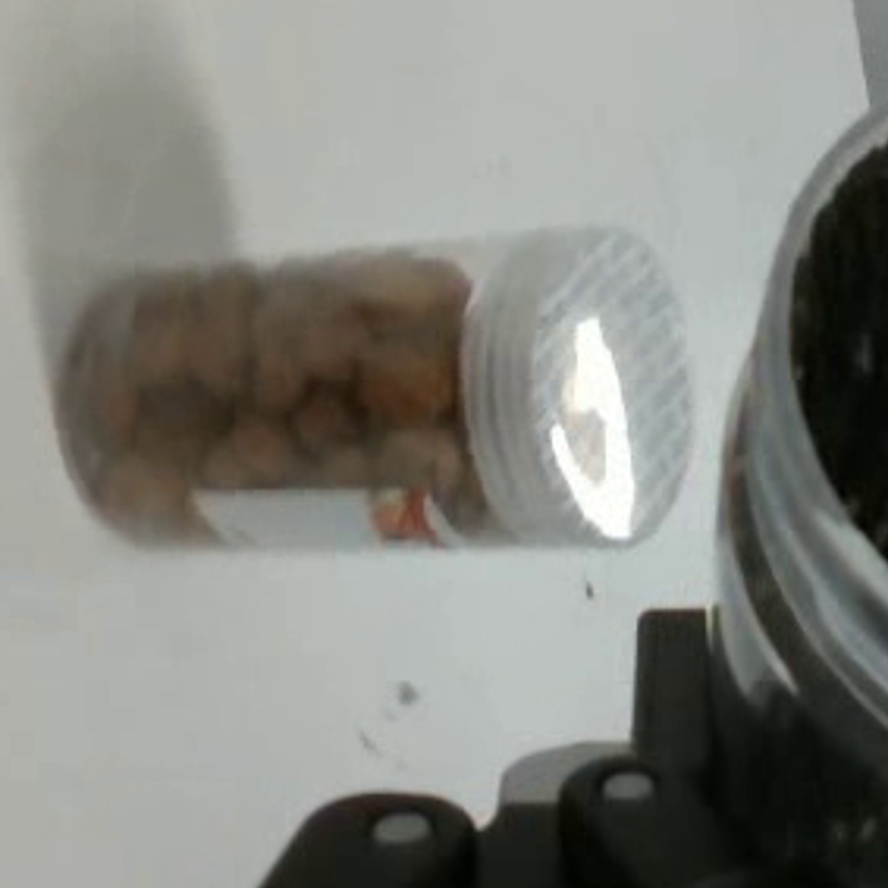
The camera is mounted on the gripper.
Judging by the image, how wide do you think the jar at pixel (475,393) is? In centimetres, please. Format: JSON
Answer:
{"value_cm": 5.9}
